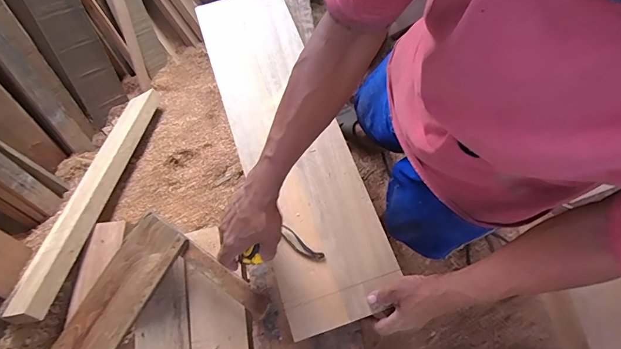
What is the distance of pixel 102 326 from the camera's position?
0.67 meters

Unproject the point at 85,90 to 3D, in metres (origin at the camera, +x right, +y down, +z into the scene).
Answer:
(-0.634, -0.236, 1.043)

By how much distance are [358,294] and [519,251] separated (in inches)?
9.79

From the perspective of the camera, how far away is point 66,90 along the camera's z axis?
99.6 centimetres

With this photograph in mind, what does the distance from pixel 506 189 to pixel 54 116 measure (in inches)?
40.41

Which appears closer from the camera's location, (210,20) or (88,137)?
(210,20)

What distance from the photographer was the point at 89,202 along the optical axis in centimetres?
83.1

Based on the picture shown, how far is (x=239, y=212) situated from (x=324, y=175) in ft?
0.70

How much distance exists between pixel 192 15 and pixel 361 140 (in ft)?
2.42

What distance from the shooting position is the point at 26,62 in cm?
90.0

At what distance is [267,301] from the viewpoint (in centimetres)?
62.8

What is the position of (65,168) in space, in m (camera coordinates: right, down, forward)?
(-0.645, -0.015, 0.977)

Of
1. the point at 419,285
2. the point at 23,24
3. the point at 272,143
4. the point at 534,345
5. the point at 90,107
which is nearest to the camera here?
the point at 272,143

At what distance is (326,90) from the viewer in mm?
456

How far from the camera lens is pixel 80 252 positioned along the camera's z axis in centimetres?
79.3

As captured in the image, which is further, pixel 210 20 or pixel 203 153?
pixel 203 153

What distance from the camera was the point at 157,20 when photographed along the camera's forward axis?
1.21 m

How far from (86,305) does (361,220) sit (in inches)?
20.99

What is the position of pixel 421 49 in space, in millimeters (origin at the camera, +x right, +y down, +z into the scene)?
(164, -186, 565)

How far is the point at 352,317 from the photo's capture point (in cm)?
60.7

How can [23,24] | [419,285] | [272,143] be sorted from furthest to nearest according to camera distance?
[23,24] → [419,285] → [272,143]

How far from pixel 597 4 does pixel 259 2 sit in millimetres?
757

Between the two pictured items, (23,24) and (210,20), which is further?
(23,24)
